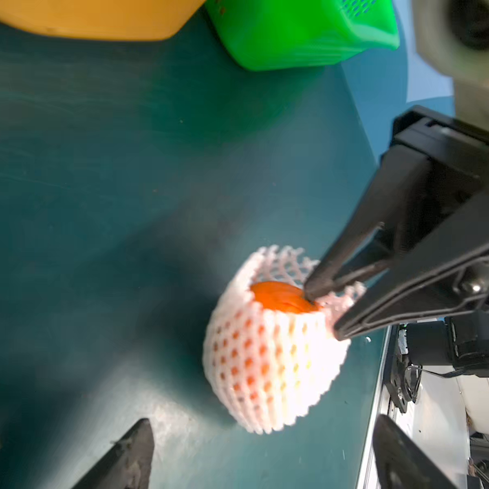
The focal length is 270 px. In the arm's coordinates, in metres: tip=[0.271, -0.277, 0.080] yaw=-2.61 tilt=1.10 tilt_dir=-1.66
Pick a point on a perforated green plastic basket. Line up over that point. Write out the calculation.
Perforated green plastic basket: pixel (276, 34)
Where the gripper would land: (163, 398)
Gap right in the picture ≈ 0.027 m
Gap up in the picture ≈ 0.224 m
Picture right, in the arm's axes = (cos(yaw), sin(yaw)) = (cos(-2.61), sin(-2.61)) = (-0.862, -0.507)
Picture up, in the arm's axes = (-sin(yaw), cos(yaw)) = (0.507, -0.862)
Move = gap right × picture right + gap up × picture up = 0.027 × (-0.862, -0.507) + 0.224 × (0.507, -0.862) = (0.090, -0.207) m
New position = tip + move = (0.271, -0.277) + (0.090, -0.207) = (0.361, -0.484) m
Distance to move = √(0.090² + (-0.207)²) = 0.226 m
Lined up before moving (within 0.02 m)? 0.226 ≥ 0.02, so no
